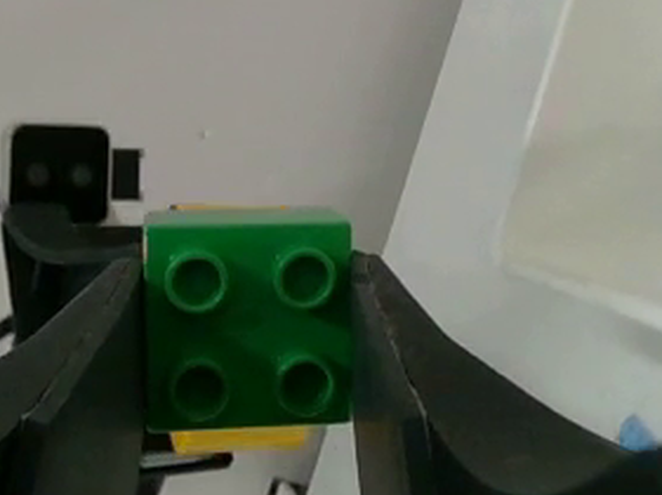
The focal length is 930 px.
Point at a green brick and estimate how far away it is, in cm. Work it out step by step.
Position in the image: (246, 288)
Opposite edges: (247, 209), (250, 424)
Size in the image = √((250 − 247)² + (424 − 209)²) = 215 px
True size ≈ 3.2 cm
Depth = focal length × true size ÷ size in the image = 930 × 3.2 ÷ 215 = 13.8 cm
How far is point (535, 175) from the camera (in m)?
0.373
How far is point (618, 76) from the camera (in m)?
0.377
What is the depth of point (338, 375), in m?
0.137
